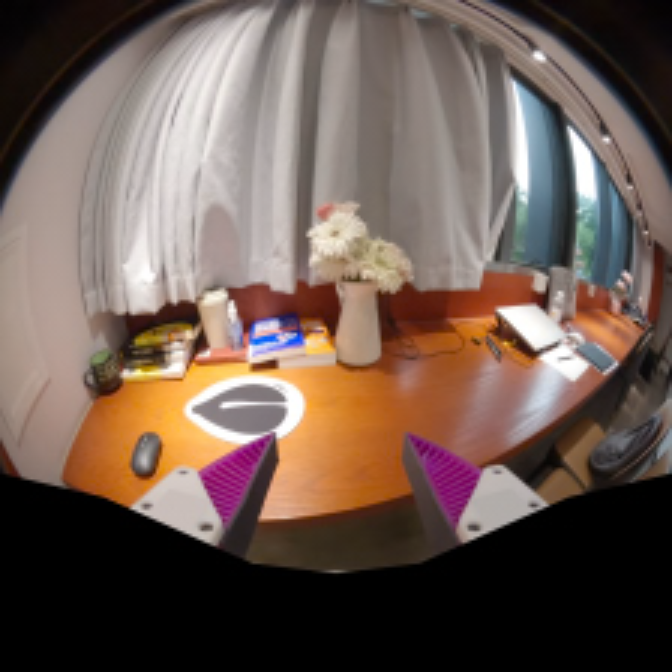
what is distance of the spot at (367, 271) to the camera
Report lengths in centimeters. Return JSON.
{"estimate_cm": 49}
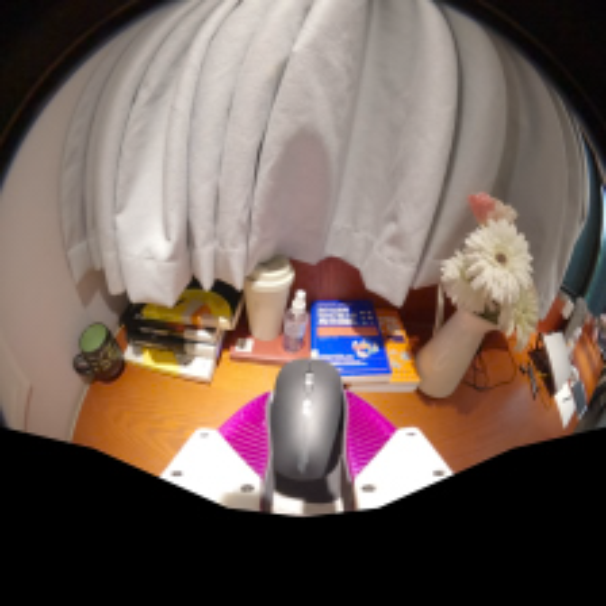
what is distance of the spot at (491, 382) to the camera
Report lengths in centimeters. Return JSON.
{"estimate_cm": 68}
